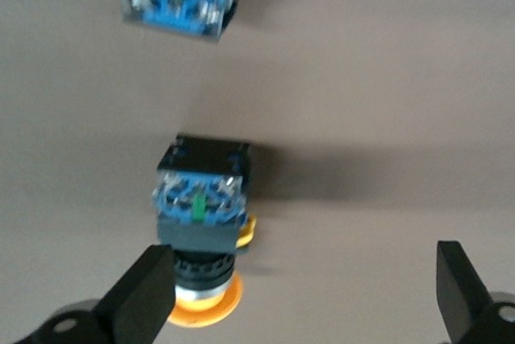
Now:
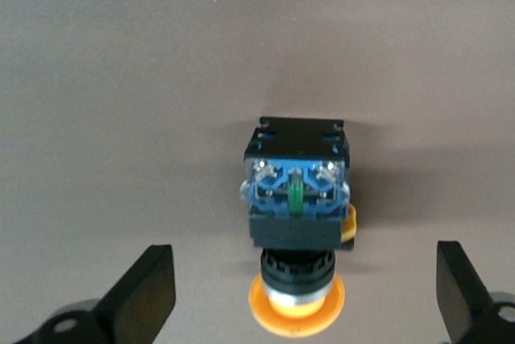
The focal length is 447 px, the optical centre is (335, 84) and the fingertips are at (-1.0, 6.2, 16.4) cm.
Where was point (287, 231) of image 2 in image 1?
[190, 235]
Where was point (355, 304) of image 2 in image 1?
[254, 300]
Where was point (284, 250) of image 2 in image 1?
[187, 251]
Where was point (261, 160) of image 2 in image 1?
[171, 173]
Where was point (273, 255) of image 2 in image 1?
[177, 255]
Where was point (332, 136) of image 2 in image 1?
[236, 155]
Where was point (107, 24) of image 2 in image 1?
[40, 47]
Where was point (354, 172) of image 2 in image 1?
[257, 185]
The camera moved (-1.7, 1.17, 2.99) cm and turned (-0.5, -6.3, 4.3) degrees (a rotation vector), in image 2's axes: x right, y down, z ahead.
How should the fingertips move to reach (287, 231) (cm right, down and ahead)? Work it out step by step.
In image 1: (190, 235)
Lens distortion: small
Without the rotation = (190, 235) rotated by (0.5, 6.3, -4.3) degrees = (254, 235)
Shift in x = 254 - 287 = -33 px
Pixels from centre = 254 - 335 = -81 px
Depth = (focal length · move right - pixels from centre · move ahead) / shift = (447 · (-1.7) - (-81) · 2.99) / (-33) = (-759.9 - (-242.19)) / (-33) = -517.71 / (-33) = 15.7 cm
Right of the camera = (x - centre x) · depth / focal length = (287 - 335) · 15.7 / 447 = -1.7 cm
Down from the camera = (y - centre y) · depth / focal length = (231 - 84) · 15.7 / 447 = 5.2 cm
Offset = (right, down, depth) - fingertips = (-1.7, 5.2, 15.7) - (-1.0, 6.2, 16.4) = (-0.7, -1.0, -0.7) cm
Between the fingers? maybe
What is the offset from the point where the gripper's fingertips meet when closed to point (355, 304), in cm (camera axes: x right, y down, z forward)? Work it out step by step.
In image 1: (254, 300)
Lens distortion: small
Without the rotation = (254, 300) rotated by (0.5, 6.3, -4.3) degrees = (320, 296)
Shift in x = 320 - 355 = -35 px
Pixels from centre = 320 - 335 = -15 px
Depth = (focal length · move right - pixels from centre · move ahead) / shift = (447 · (-1.7) - (-15) · 2.99) / (-35) = (-759.9 - (-44.85)) / (-35) = -715.05 / (-35) = 20.4 cm
Right of the camera = (x - centre x) · depth / focal length = (355 - 335) · 20.4 / 447 = 0.9 cm
Down from the camera = (y - centre y) · depth / focal length = (304 - 84) · 20.4 / 447 = 10.0 cm
Offset = (right, down, depth) - fingertips = (0.9, 10.0, 20.4) - (-1.0, 6.2, 16.4) = (1.9, 3.8, 4.0) cm
Between the fingers? no
